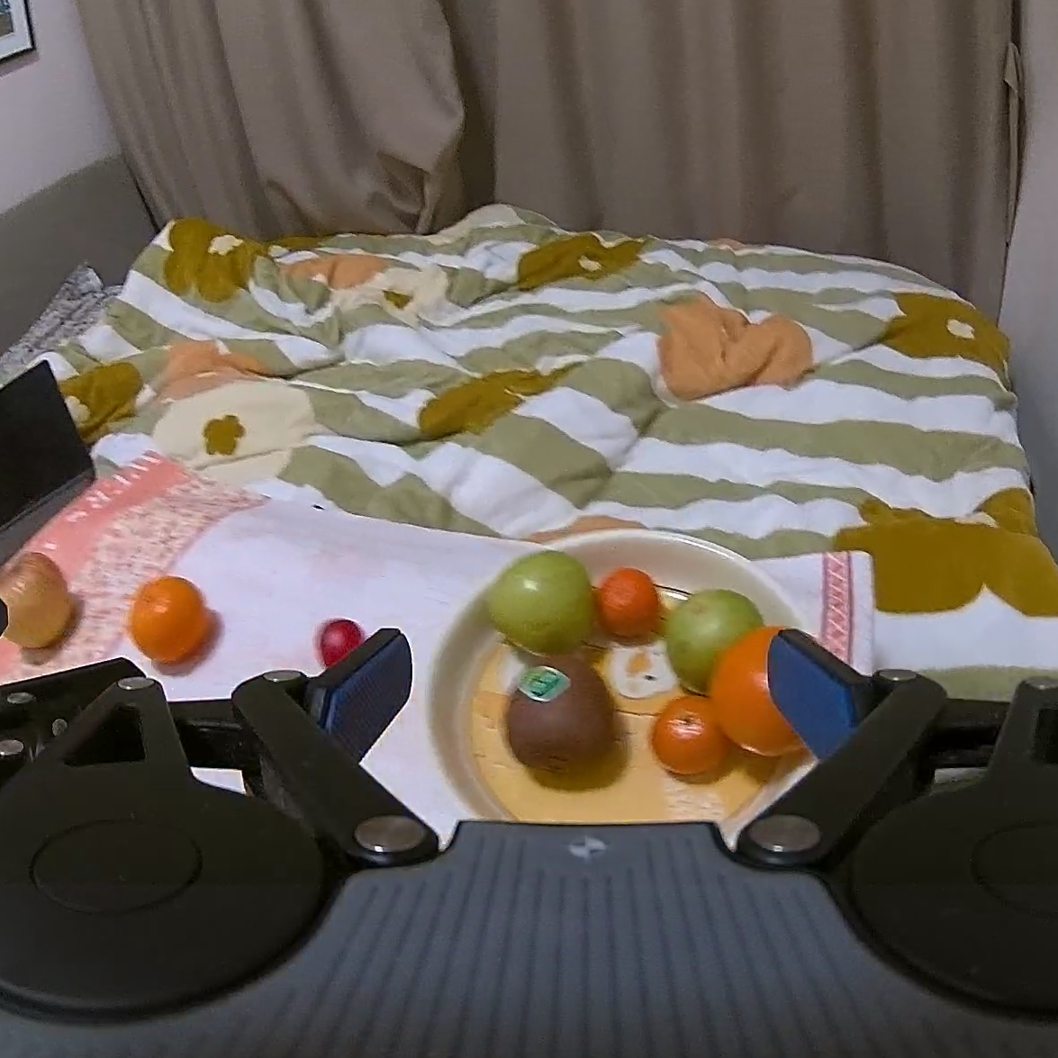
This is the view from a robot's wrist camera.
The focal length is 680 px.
**Question:** Suppose a robot drags the towel at 360,575 a little to the right. Relative to the image, is that away from the centre or toward the centre?
**Answer:** toward the centre

**Question:** In standard image coordinates, is the x value of the towel at 360,575 greater than half the image width?
**Answer:** no

**Question:** Would a gripper nudging the plate at 720,557 straight to the image's vertical midline push it left or right?
**Answer:** left

